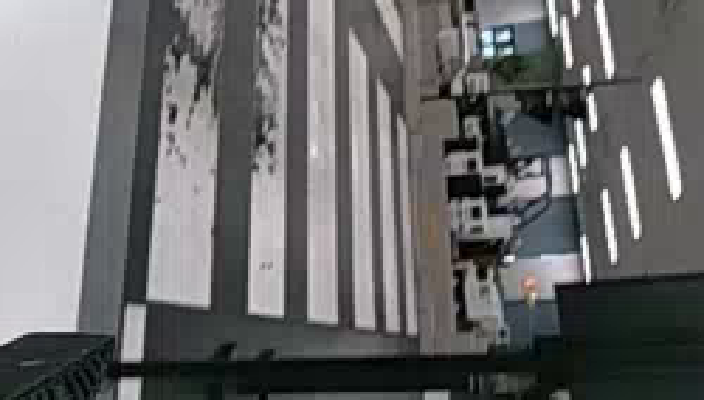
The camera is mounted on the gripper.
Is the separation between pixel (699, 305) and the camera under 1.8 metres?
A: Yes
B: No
A
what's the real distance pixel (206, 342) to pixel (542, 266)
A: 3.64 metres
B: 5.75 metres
B
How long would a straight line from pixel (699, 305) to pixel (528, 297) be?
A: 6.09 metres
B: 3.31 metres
A
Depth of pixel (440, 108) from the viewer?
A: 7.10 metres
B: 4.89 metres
A
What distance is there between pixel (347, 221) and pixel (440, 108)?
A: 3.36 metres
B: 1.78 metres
A
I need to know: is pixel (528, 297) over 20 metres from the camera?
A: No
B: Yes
A
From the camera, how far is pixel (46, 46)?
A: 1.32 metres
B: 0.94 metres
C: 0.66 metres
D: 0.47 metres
D
